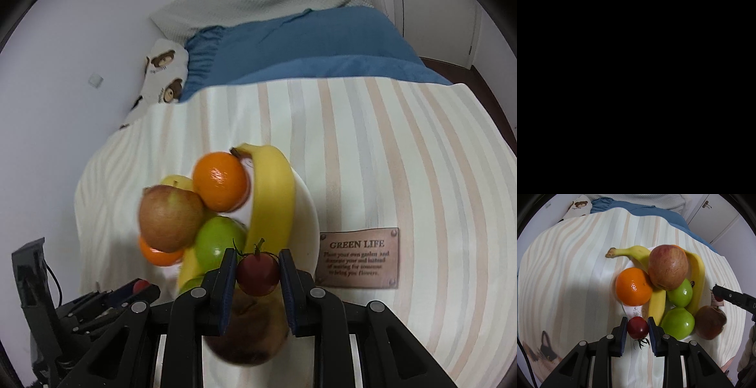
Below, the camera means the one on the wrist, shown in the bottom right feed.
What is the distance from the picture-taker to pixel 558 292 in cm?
11.0

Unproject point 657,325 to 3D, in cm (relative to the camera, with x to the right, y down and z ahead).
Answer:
(3.1, 4.7, 13.6)

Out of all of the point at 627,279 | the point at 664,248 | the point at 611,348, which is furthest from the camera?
the point at 627,279

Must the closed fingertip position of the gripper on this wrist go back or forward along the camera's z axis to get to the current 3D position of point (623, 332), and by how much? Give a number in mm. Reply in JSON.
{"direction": "back", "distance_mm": 47}

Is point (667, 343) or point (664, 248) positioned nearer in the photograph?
point (667, 343)

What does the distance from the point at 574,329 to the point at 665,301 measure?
15.3 cm

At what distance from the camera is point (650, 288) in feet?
0.435

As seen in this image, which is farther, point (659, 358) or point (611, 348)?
point (659, 358)

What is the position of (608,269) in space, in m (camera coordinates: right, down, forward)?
(-0.047, -0.043, 0.147)

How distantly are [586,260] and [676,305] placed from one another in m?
0.170

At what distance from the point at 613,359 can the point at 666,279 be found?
0.446 ft

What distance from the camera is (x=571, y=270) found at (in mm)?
118

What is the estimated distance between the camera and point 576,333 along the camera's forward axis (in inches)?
4.21

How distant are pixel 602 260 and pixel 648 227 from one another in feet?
0.451

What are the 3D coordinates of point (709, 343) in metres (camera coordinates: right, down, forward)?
(0.169, 0.114, 0.142)

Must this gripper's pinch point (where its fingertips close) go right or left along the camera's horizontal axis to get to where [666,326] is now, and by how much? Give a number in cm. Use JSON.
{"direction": "right", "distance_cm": 4.3}

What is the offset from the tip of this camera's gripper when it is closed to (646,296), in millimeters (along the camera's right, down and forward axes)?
(14, -33, 1)

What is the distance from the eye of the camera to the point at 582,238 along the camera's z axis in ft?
0.459

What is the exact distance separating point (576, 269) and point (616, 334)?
12.0 cm

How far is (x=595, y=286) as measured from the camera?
0.132 m

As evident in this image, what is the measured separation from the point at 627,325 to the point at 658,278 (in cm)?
6.7

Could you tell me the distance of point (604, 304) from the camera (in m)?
0.133

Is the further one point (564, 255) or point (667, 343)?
point (564, 255)

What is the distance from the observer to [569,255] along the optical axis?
0.119 m

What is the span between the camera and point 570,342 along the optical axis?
9.8cm

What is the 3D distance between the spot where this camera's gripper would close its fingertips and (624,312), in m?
0.025

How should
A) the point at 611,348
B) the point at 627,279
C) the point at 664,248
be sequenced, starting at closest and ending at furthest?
the point at 611,348, the point at 664,248, the point at 627,279
